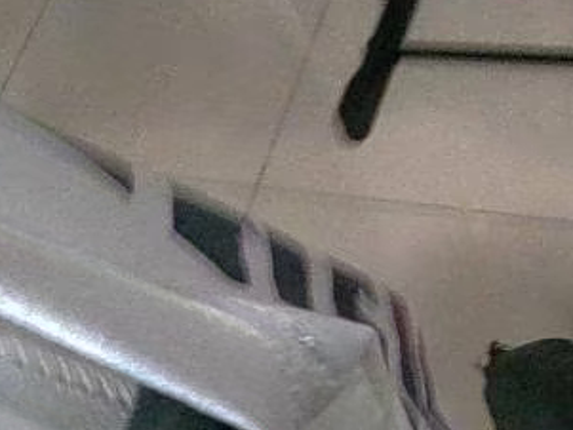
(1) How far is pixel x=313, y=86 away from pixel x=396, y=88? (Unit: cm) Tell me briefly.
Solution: Looks like 10.9 cm.
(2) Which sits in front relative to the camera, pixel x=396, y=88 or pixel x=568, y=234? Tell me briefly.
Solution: Should be pixel x=568, y=234.
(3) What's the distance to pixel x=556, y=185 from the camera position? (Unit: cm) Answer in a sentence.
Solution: That's 77.8 cm.
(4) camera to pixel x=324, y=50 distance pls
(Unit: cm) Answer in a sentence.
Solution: It's 97.8 cm away.
